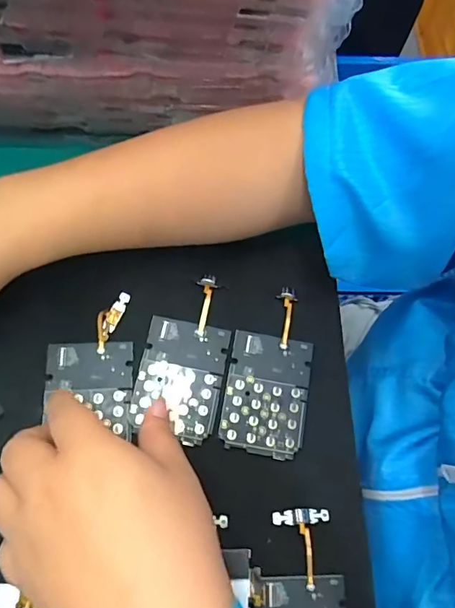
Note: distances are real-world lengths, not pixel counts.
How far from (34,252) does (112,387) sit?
0.346ft

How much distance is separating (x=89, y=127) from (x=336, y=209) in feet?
0.710

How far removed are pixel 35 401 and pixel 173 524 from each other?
0.159m

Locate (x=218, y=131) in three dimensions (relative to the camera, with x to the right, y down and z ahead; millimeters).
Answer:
(-5, -102, 271)

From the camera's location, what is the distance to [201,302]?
1.090 ft

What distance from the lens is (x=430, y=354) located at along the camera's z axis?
348mm

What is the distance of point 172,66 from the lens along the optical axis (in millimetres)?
315

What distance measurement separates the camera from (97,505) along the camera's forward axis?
0.193 m

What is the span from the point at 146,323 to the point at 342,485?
17.4 cm

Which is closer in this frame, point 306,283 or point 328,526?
point 328,526

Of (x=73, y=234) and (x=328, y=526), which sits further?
(x=328, y=526)

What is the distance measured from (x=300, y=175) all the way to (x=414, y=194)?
66mm

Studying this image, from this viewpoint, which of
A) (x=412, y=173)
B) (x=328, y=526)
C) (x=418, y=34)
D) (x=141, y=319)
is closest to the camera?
(x=412, y=173)

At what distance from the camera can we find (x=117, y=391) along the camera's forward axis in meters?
0.309

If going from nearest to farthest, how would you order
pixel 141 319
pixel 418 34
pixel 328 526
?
pixel 328 526 < pixel 141 319 < pixel 418 34

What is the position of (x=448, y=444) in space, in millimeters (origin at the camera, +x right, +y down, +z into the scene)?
(132, 84, 269)

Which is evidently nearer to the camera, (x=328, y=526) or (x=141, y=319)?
(x=328, y=526)

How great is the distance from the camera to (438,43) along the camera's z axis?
1.373m

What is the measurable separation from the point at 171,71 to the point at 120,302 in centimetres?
16.5

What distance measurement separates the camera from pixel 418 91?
24.1cm

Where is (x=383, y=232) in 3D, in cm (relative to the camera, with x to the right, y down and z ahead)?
(9.2, -4.2, 26.5)

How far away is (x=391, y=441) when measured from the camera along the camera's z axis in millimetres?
352

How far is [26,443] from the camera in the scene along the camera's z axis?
228 mm
